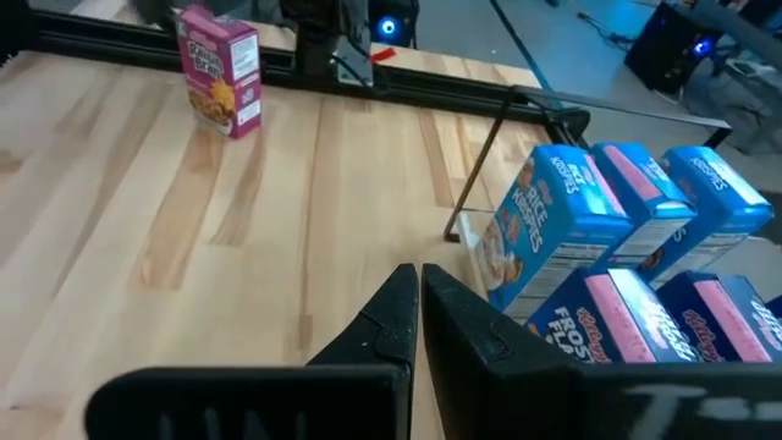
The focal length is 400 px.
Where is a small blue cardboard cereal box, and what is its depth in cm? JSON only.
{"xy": [657, 207], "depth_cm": 25.4}
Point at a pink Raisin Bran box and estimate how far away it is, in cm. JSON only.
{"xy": [218, 40], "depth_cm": 38.2}
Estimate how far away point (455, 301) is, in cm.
8.1
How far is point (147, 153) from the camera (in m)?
0.421
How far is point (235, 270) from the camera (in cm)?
35.0
